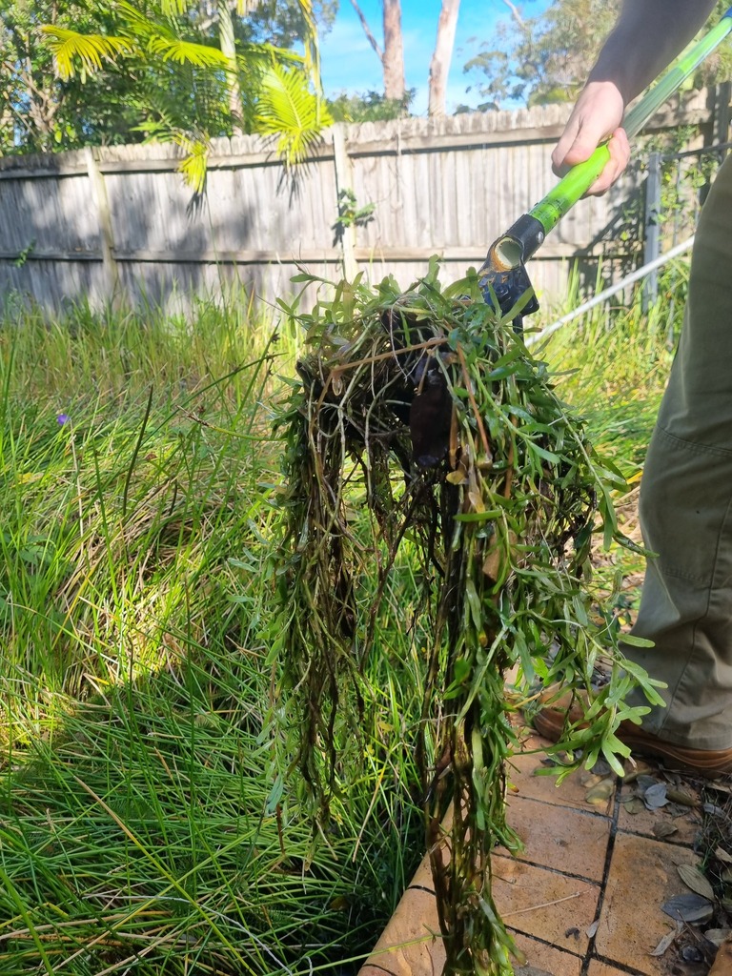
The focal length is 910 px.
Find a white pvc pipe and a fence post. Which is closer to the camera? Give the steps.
White pvc pipe: pixel (610, 291), depth ~ 363.2 cm
Fence post: pixel (652, 227), depth ~ 417.4 cm
Depths: 363.2 < 417.4
Closer to the camera: white pvc pipe
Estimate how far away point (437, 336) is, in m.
1.437
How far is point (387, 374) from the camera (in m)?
1.482
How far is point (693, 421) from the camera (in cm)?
189.9
